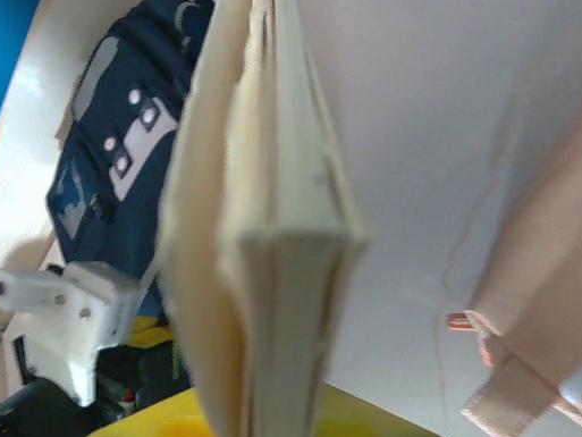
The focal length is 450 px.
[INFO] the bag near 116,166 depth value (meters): 0.439
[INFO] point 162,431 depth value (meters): 0.066
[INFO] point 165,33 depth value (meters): 0.415
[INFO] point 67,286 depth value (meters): 0.233
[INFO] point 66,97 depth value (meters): 0.573
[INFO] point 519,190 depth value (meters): 0.247
